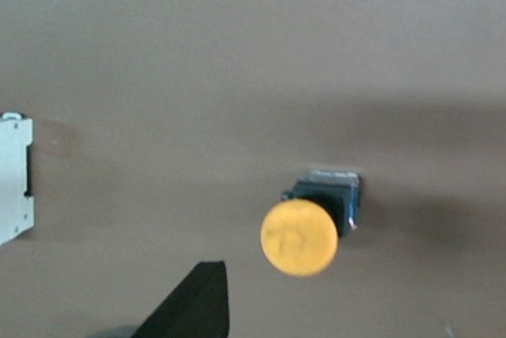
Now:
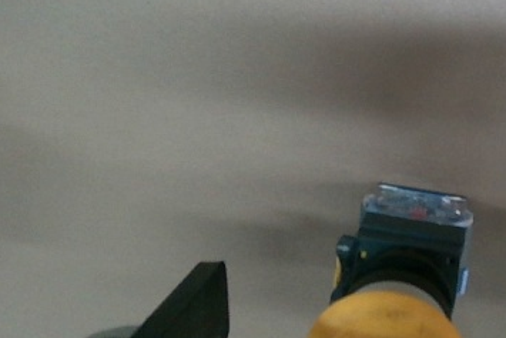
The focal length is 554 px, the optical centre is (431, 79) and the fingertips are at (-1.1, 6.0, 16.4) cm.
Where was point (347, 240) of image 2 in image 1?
[286, 192]
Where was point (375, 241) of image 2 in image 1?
[301, 192]
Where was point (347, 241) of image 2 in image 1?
[286, 193]
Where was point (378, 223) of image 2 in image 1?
[304, 184]
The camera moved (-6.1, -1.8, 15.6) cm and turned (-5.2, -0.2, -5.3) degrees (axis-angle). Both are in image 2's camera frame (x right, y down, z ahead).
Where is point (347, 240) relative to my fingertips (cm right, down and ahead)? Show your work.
Same point in image 1: (286, 192)
Lens distortion: small
With the camera's turn undone = (286, 192) rotated by (5.2, 0.2, 5.3) degrees = (283, 127)
Disparity in y = 127 - 240 = -113 px
Pixels from centre = 127 - 79 = 48 px
Depth = (focal length · move down - pixels from centre · move ahead) / disparity = (554 · (-1.8) - 48 · 15.6) / (-113) = (-997.2 - 748.8) / (-113) = -1746 / (-113) = 15.5 cm
Right of the camera = (x - centre x) · depth / focal length = (347 - 431) · 15.5 / 554 = -2.4 cm
Down from the camera = (y - centre y) · depth / focal length = (240 - 79) · 15.5 / 554 = 4.5 cm
Offset = (right, down, depth) - fingertips = (-2.4, 4.5, 15.5) - (-1.1, 6.0, 16.4) = (-1.3, -1.5, -0.9) cm
Between the fingers? maybe
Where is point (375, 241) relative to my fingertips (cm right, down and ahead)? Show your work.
Same point in image 1: (301, 192)
Lens distortion: small
With the camera's turn undone = (301, 192) rotated by (5.2, 0.2, 5.3) degrees = (297, 128)
Disparity in y = 128 - 241 = -113 px
Pixels from centre = 128 - 79 = 49 px
Depth = (focal length · move down - pixels from centre · move ahead) / disparity = (554 · (-1.8) - 49 · 15.6) / (-113) = (-997.2 - 764.4) / (-113) = -1761.6 / (-113) = 15.6 cm
Right of the camera = (x - centre x) · depth / focal length = (375 - 431) · 15.6 / 554 = -1.6 cm
Down from the camera = (y - centre y) · depth / focal length = (241 - 79) · 15.6 / 554 = 4.6 cm
Offset = (right, down, depth) - fingertips = (-1.6, 4.6, 15.6) - (-1.1, 6.0, 16.4) = (-0.5, -1.4, -0.8) cm
Between the fingers? maybe
